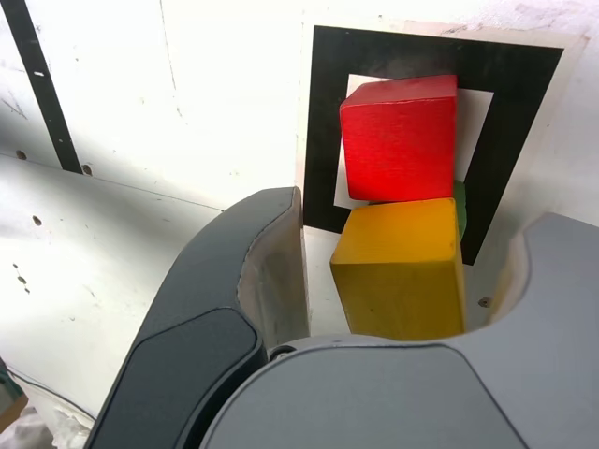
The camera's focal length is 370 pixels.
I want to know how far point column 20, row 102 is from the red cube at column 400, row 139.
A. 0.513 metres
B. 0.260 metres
B

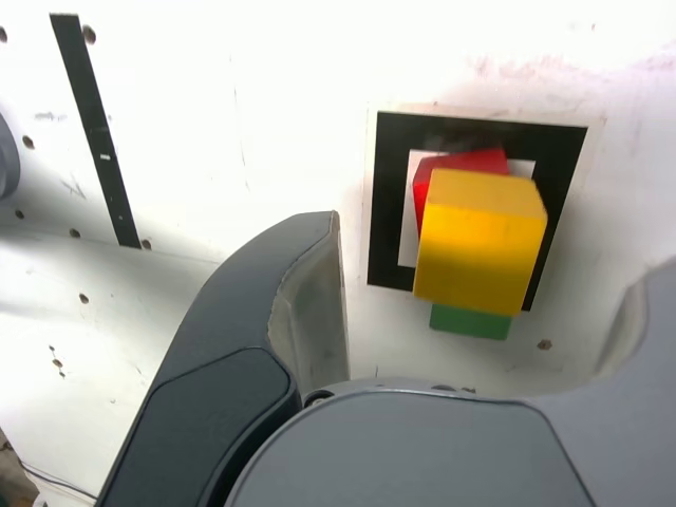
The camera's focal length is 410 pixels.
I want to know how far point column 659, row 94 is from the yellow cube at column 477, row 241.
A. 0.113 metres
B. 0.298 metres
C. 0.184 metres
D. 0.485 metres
A

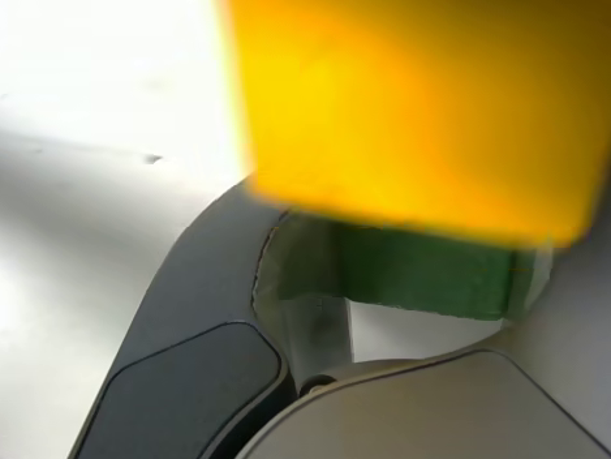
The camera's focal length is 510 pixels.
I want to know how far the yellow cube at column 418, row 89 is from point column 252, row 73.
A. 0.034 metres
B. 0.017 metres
B

